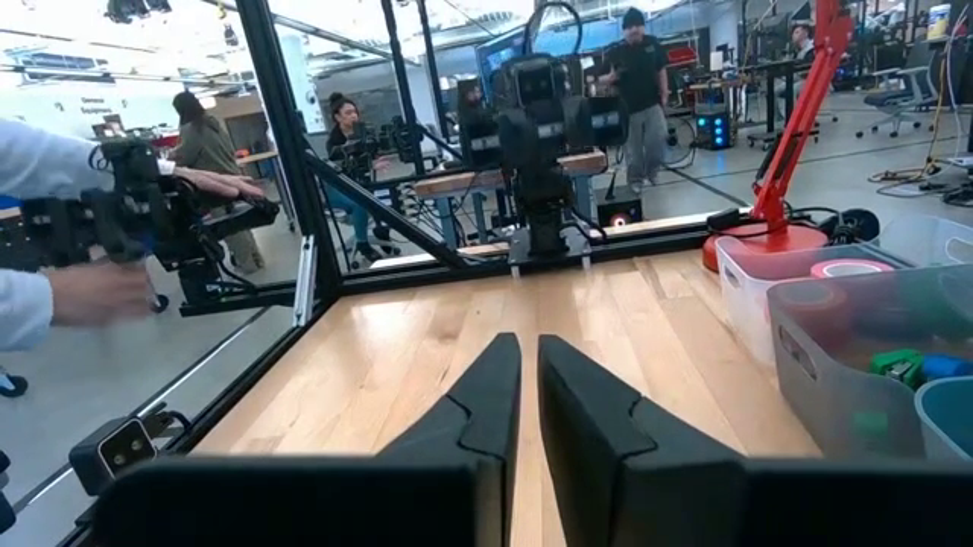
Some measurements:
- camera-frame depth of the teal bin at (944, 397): 24.7 cm
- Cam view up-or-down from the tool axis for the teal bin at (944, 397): down
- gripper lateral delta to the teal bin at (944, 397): right: 22.2 cm
